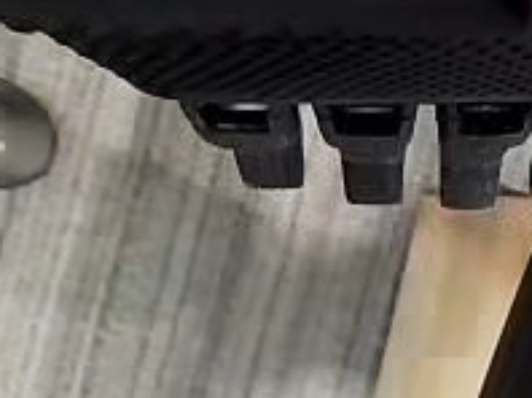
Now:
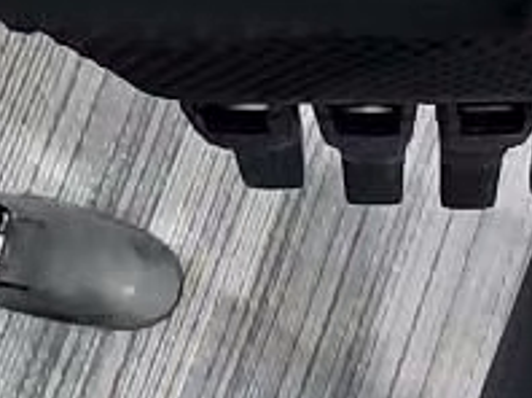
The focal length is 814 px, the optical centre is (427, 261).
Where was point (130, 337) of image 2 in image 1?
[8, 196]
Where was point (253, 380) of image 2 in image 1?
[145, 236]
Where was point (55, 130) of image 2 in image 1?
out of view
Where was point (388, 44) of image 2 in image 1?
on the gripper
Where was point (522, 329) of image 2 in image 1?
on the gripper
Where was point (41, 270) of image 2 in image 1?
out of view
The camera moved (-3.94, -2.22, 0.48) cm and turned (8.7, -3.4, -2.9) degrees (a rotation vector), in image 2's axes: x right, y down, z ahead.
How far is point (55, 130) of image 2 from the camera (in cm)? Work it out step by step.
In image 1: out of view, so can't triangulate
Depth ≈ 50.3 cm
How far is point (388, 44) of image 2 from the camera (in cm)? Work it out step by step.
In image 1: it moves with the camera, so can't triangulate
Depth ≈ 9.5 cm
